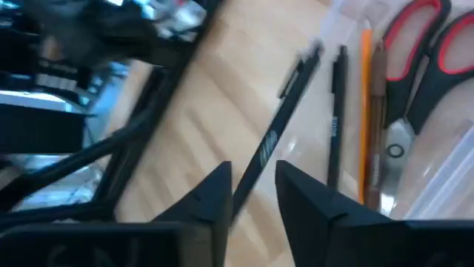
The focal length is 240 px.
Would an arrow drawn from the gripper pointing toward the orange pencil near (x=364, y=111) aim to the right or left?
right
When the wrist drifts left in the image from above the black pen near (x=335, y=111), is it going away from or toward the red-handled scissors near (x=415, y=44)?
away from
